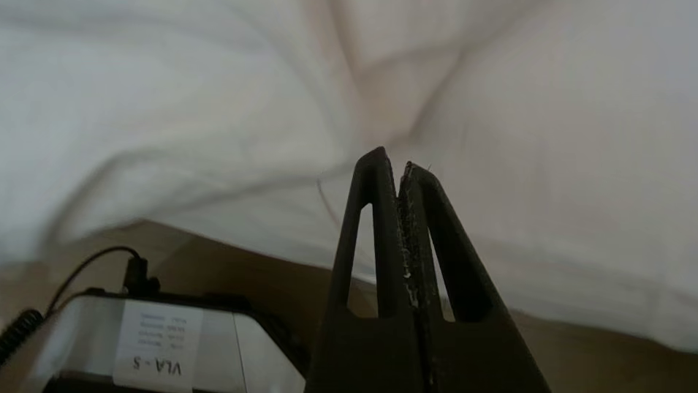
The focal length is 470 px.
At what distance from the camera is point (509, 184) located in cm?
24.0

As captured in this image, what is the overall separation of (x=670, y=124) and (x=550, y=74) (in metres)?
0.06

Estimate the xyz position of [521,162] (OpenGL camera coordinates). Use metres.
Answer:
(0.089, 0.018, -0.239)

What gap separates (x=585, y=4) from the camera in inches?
9.45

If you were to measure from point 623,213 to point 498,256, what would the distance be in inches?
2.55

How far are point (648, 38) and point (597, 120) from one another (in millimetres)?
50

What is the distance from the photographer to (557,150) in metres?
0.24

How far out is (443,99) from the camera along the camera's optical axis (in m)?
0.25

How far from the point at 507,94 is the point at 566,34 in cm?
4.4

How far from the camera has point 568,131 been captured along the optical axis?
0.24 meters

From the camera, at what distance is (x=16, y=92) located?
22.8cm

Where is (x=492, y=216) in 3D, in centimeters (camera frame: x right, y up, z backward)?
(7.5, -1.0, -24.3)

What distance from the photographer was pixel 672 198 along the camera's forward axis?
0.22 meters

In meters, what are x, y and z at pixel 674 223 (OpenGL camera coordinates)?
(0.160, -0.013, -0.224)

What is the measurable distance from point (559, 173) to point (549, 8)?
8.7 centimetres

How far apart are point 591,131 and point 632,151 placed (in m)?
0.02

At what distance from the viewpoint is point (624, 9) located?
237 mm

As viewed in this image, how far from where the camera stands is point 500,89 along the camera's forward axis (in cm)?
24.3
